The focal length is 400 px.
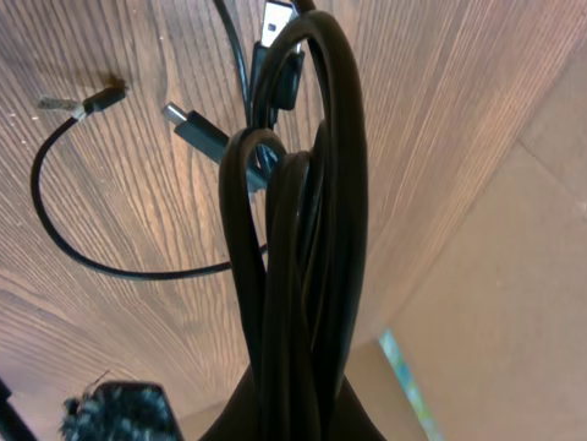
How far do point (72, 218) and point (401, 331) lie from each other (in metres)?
0.81

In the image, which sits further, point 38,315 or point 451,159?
point 451,159

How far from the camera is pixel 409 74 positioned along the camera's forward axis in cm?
31.5

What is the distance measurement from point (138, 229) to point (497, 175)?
1.459 feet

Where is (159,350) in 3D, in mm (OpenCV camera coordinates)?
(-192, 187, 571)

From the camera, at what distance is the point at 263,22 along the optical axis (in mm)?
235

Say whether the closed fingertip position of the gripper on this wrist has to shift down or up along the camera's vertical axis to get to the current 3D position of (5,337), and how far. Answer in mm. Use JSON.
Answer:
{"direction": "down", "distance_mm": 83}

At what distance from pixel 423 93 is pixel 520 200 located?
25.3 centimetres

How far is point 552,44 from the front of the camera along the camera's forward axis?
353mm

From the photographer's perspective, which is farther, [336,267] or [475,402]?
[475,402]

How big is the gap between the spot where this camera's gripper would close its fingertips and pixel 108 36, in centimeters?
20.1

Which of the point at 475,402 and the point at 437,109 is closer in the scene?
the point at 437,109

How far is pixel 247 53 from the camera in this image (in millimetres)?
248

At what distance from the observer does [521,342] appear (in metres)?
0.57

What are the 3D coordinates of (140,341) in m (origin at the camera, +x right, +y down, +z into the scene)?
(-0.200, 0.157, 0.521)

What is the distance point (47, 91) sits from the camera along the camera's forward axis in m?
0.22

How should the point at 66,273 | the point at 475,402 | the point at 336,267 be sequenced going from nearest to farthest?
the point at 336,267 → the point at 66,273 → the point at 475,402

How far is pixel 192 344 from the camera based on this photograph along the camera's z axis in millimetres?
601

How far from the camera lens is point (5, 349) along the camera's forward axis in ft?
1.37

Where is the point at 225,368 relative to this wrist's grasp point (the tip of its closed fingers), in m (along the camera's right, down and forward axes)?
(-0.129, 0.245, 0.658)

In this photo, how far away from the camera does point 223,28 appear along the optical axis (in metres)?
0.23

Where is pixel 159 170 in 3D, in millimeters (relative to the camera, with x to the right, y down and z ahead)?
(-100, -37, 299)

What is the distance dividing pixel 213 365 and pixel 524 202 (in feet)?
1.85

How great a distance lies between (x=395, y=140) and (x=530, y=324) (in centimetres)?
36.0

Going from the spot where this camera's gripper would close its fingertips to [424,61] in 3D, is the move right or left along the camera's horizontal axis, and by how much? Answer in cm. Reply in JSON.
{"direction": "right", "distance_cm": 10.3}

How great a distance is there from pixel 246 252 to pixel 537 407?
0.69 m

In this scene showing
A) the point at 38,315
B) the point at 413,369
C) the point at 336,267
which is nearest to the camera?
the point at 336,267
